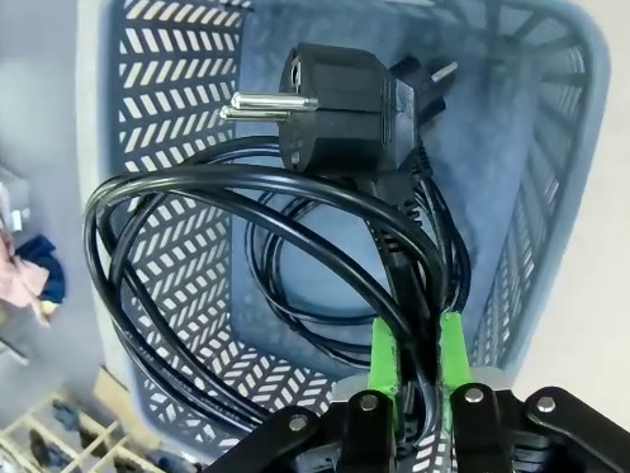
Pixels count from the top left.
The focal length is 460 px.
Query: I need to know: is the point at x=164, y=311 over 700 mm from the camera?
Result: No.
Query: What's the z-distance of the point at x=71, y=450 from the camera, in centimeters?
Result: Approximately 222.3 cm.
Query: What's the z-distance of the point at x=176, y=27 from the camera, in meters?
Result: Approximately 0.236 m.
